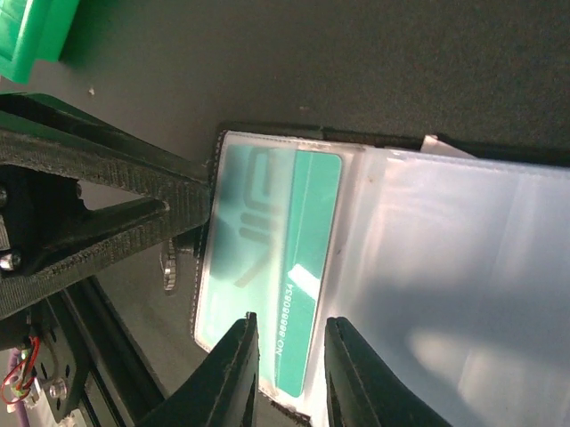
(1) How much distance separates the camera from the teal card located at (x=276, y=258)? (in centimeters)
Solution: 12.6 cm
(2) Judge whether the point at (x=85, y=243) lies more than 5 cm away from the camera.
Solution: yes
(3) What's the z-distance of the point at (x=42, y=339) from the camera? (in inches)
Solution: 10.9 in
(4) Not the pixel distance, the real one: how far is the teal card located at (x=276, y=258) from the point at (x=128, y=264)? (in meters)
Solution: 0.127 m
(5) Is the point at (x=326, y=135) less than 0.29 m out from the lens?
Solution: yes
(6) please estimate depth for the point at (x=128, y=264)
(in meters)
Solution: 0.213 m
